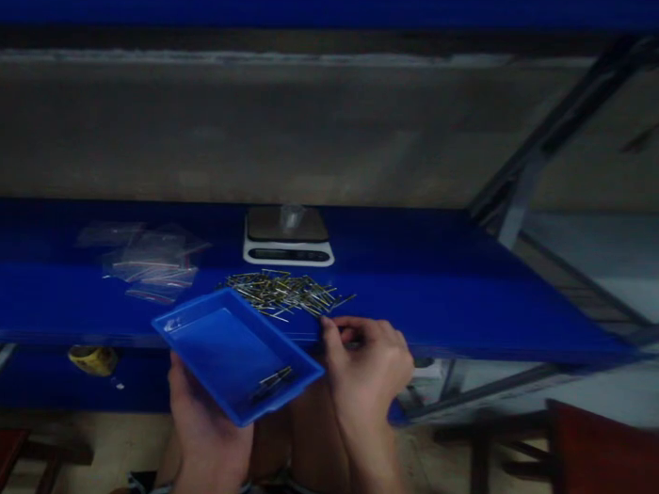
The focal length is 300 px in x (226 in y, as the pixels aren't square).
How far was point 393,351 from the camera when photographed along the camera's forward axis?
297 millimetres

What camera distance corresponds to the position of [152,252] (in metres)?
0.398

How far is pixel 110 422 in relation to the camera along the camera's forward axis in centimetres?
69.7

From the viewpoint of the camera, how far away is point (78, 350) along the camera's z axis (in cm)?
55.7

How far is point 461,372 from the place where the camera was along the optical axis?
0.695m

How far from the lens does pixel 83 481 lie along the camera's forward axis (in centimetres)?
49.5

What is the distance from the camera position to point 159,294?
0.333 metres

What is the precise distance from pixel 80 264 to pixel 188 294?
0.409 metres

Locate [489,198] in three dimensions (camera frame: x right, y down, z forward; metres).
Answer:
(0.277, -0.112, 0.719)

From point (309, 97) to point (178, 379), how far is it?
2.347 feet

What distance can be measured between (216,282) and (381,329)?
0.214 meters

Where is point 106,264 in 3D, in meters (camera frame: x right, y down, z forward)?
(-0.313, 0.026, 0.362)

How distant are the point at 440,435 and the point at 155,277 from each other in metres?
1.029

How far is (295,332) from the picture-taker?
343mm

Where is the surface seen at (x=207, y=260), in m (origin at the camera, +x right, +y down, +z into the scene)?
(-0.174, 0.023, 0.417)

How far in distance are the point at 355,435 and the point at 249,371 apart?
0.380ft

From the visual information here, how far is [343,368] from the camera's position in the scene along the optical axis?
29.7 centimetres
